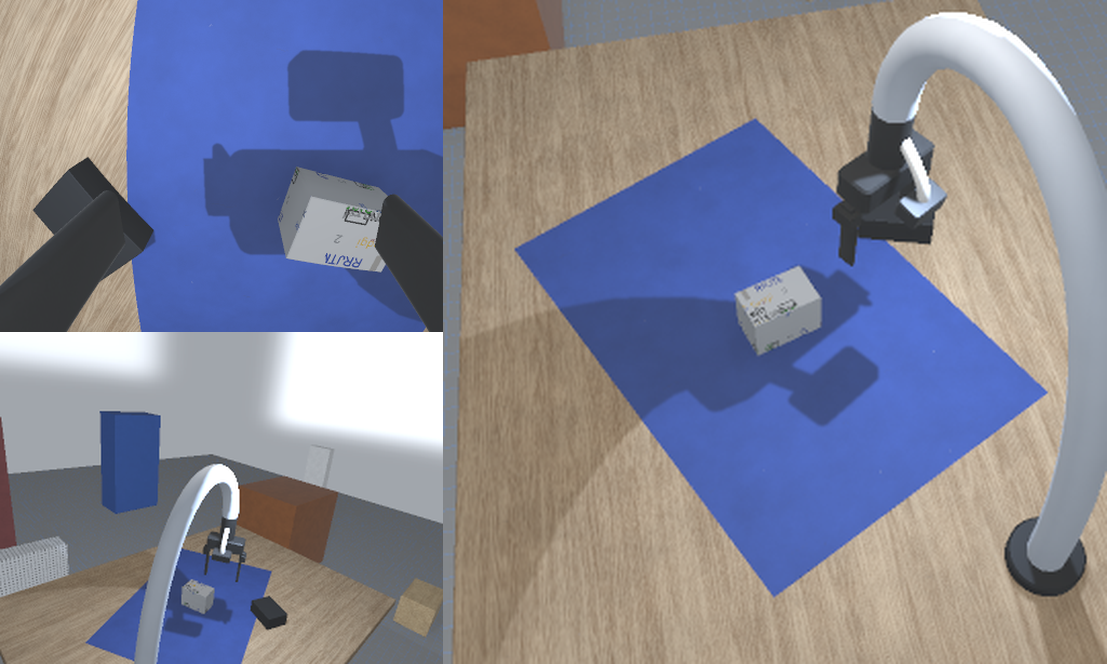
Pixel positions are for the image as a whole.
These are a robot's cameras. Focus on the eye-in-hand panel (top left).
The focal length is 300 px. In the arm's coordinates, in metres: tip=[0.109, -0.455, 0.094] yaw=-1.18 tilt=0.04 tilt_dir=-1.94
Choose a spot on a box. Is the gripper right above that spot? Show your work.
Box: pixel (332, 221)
Going straight down, the gripper lands at: (246, 122)
Offset right in the image ≈ 0.069 m
Offset up in the image ≈ -0.066 m
Image right, in the arm's axes = (cos(yaw), sin(yaw)) = (cos(-1.18), sin(-1.18)) = (0.381, -0.925)
Image up, in the arm's axes = (-sin(yaw), cos(yaw)) = (0.925, 0.381)
Move = offset right * image right + offset up * image up = 0.069 * (0.381, -0.925) + (-0.066) * (0.925, 0.381) = (-0.035, -0.089) m
Target = tip + move = (0.109, -0.455) + (-0.035, -0.089) = (0.074, -0.544) m
Distance to move = sqrt((-0.035)^2 + (-0.089)^2) = 0.096 m
Lined up (within 0.02 m)? 0.096 >= 0.02, so no
